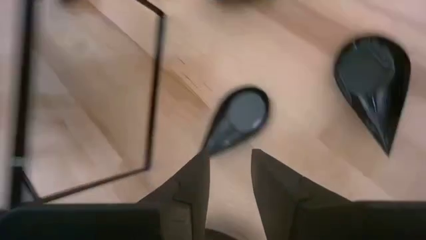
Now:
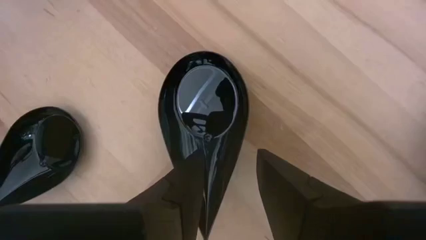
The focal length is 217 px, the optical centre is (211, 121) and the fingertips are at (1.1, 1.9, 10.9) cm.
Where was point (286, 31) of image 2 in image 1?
out of view
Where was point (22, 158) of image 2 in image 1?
[224, 126]
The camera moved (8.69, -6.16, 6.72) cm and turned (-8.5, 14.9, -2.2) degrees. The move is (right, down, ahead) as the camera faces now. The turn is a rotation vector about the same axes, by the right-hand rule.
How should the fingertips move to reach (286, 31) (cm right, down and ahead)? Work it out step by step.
Same point in image 1: out of view, so can't triangulate
Depth ≈ 11.8 cm
Right of the camera = (x − centre x) × depth / focal length = (286 − 211) × 11.8 / 217 = 4.1 cm
Down from the camera = (y − centre y) × depth / focal length = (31 − 121) × 11.8 / 217 = -4.9 cm
From the fingertips = (right, down, depth) − fingertips = (4.1, -4.9, 11.8) − (1.1, 1.9, 10.9) = (3.0, -6.8, 0.9) cm
Between the fingers? no
